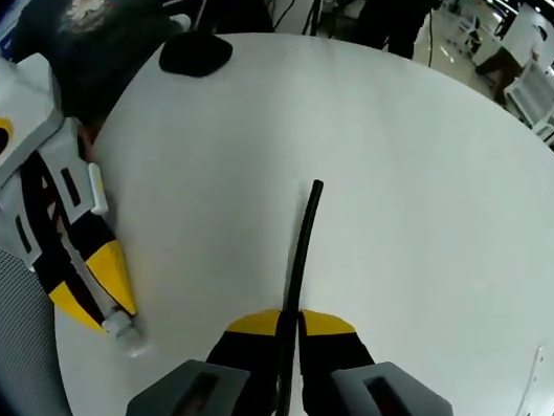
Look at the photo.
Work out whether the gland seen at column 131, row 337 or point column 415, row 243 is the more distant one.
It would be point column 415, row 243.

How far is point column 124, row 349 from me, looking through this camera? (in m) No need to be exact.
Roughly 0.11 m.

I'd like the distance from the camera to point column 350, row 212. (in m) No need to be exact.
The camera is 0.15 m from point column 350, row 212.

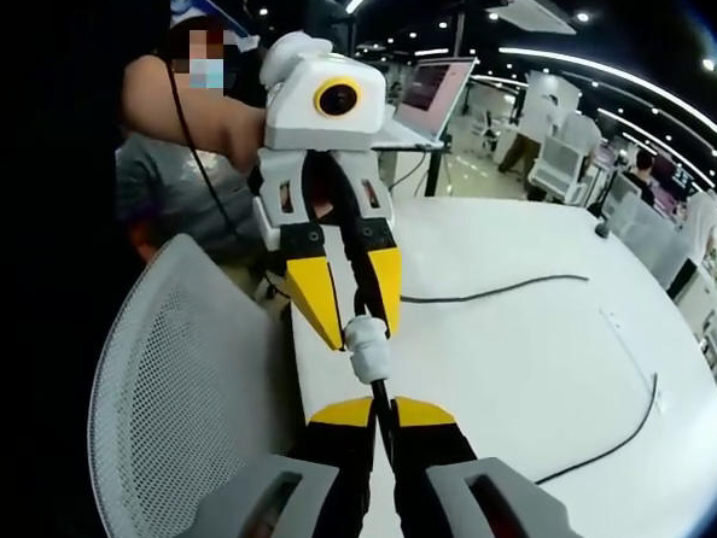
Work out whether point column 371, row 238 or point column 517, row 177 is the more distant one.
It would be point column 517, row 177.

How far is point column 485, row 408 from me, looking through this camera? (in m) No need to be exact.
Roughly 0.24 m.

I'd like the distance from the camera to point column 446, row 183. (in m) No need to be exact.
The camera is 2.66 m from point column 446, row 183.

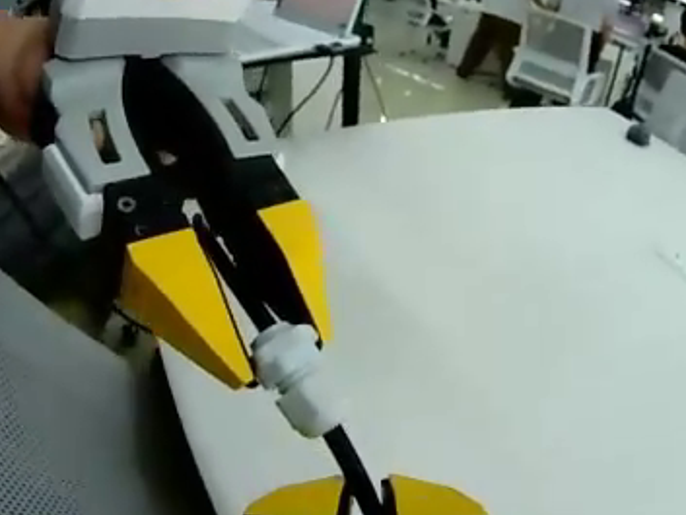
Work out whether point column 646, row 335 or point column 428, row 103 is the more distant one.
It would be point column 428, row 103.

How far is point column 414, row 387 from me, looking through this camera? (in m) No need to be exact.
Roughly 0.29 m.

I'd like the distance from the camera to point column 461, row 4. (in m) No need to be exact.
The camera is 3.42 m from point column 461, row 4.

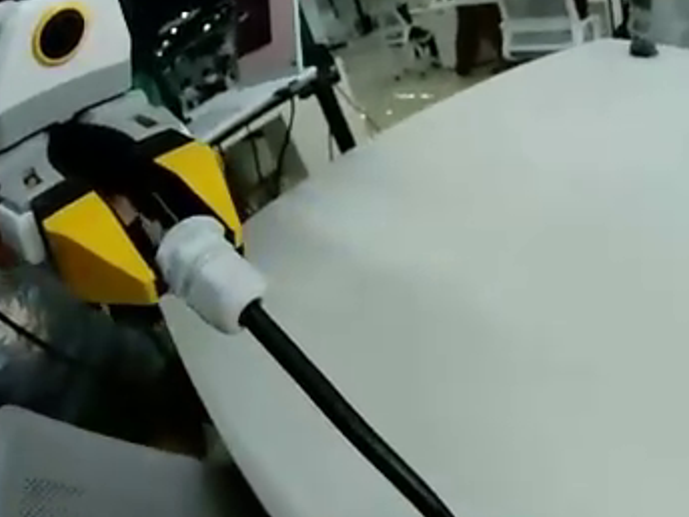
Work out whether the gland seen at column 209, row 271 or point column 527, row 203 is the more distant one.
It would be point column 527, row 203.

How far is point column 117, row 257 from me, looking through this camera? (in m) No need to be exact.
Roughly 0.12 m.

I'd like the distance from the camera to point column 317, row 61. (in m) No need to be exact.
The camera is 0.65 m from point column 317, row 61.

